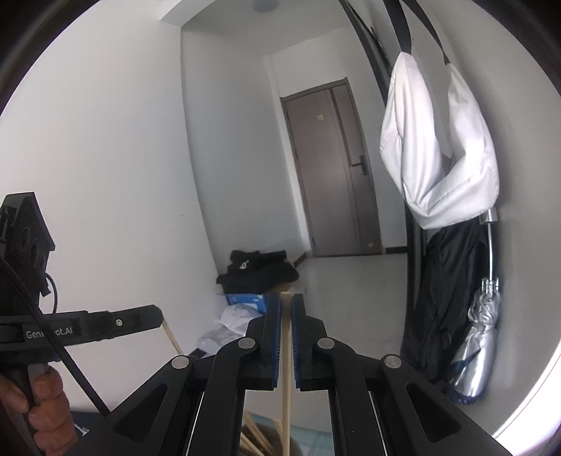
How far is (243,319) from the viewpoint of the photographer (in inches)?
47.82

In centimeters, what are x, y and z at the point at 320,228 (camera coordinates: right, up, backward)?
(40.5, 18.0, -250.9)

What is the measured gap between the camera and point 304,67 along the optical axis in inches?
76.02

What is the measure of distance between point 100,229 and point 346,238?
226.9 cm

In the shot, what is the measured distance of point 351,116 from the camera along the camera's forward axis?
1.930m

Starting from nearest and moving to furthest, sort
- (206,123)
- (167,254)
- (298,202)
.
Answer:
(167,254) < (206,123) < (298,202)

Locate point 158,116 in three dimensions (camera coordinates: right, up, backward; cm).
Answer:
(-75.4, 75.4, -95.1)

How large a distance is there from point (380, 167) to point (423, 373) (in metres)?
2.085

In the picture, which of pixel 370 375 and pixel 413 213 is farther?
pixel 413 213

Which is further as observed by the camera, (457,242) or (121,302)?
(121,302)

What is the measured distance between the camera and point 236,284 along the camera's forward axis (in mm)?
1262

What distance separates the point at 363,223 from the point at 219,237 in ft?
5.067

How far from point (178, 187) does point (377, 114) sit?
1973 millimetres

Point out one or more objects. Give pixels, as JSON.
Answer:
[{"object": "silver umbrella", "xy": [480, 337]}]

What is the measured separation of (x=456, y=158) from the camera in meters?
0.233

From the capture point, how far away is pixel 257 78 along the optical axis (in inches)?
74.76

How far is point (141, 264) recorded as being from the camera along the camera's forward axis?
0.901m

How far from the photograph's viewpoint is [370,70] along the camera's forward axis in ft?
5.349
